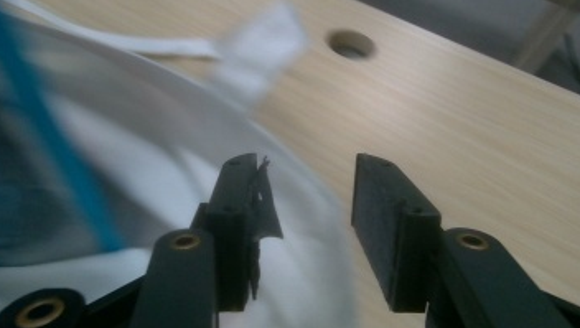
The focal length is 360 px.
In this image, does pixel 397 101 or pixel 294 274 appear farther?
pixel 397 101

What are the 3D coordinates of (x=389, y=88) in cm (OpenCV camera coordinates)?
(8.8, -6.8, 32.3)

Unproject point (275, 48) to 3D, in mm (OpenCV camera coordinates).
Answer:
(-14, -108, 333)

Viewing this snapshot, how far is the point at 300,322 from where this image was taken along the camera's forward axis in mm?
188

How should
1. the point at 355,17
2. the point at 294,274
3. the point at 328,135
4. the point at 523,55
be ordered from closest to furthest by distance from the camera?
the point at 294,274 → the point at 328,135 → the point at 355,17 → the point at 523,55

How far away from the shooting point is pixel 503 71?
365mm

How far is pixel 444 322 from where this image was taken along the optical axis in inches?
2.78

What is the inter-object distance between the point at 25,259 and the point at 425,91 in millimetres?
322

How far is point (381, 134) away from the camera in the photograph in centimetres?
28.7

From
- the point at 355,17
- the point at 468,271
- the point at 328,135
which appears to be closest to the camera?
the point at 468,271

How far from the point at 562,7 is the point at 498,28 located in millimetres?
459

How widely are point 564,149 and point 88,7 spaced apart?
17.52 inches

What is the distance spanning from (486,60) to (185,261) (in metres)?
0.400

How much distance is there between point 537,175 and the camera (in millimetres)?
287

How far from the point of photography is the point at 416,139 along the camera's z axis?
0.289m

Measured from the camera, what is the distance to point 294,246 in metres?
0.213

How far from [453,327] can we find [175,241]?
0.055m

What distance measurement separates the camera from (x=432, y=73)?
0.346 metres

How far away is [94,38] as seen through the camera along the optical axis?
30.2 centimetres

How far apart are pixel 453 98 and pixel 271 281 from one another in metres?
0.240

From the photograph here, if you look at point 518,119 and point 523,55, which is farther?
point 523,55

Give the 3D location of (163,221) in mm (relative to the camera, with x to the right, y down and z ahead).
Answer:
(-74, 34, 206)

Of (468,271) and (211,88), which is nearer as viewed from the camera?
(468,271)
